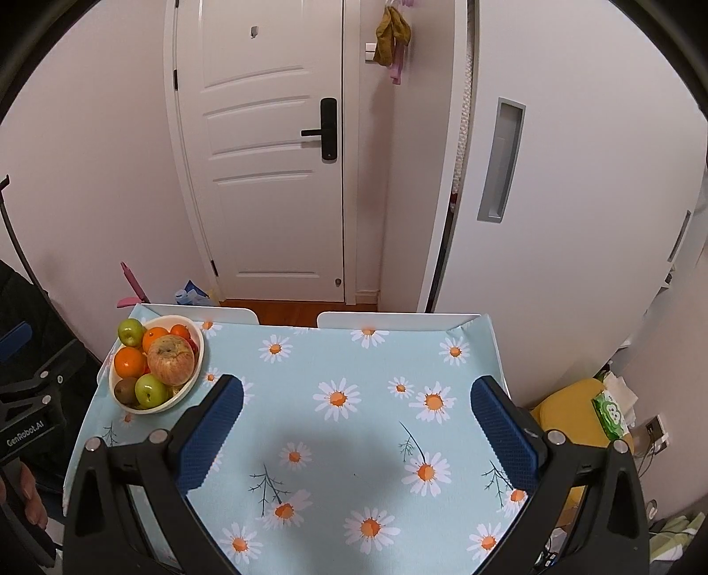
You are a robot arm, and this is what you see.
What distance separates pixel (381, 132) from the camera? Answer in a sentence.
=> Pixel (381, 132) lies at roughly 94.7cm from the camera.
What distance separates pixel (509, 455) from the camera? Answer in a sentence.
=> Pixel (509, 455) lies at roughly 7.1cm from the camera.
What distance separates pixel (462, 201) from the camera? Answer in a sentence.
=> Pixel (462, 201) lies at roughly 36.6cm from the camera.
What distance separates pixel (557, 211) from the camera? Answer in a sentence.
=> Pixel (557, 211) lies at roughly 35.8cm from the camera.
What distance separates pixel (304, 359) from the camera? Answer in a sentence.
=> Pixel (304, 359) lies at roughly 40.1cm from the camera.
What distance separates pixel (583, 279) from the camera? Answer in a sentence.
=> Pixel (583, 279) lies at roughly 46.1cm from the camera.
